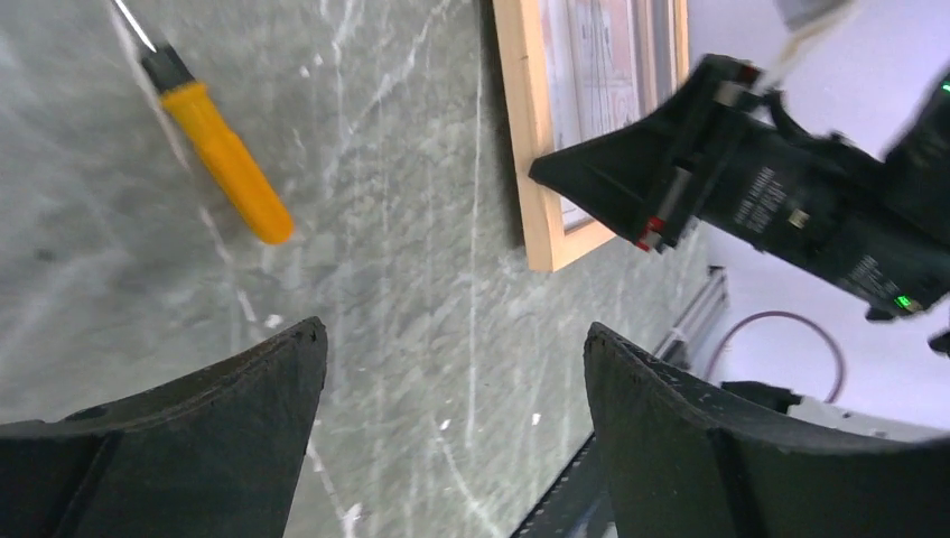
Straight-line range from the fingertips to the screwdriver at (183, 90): 14.1 cm.
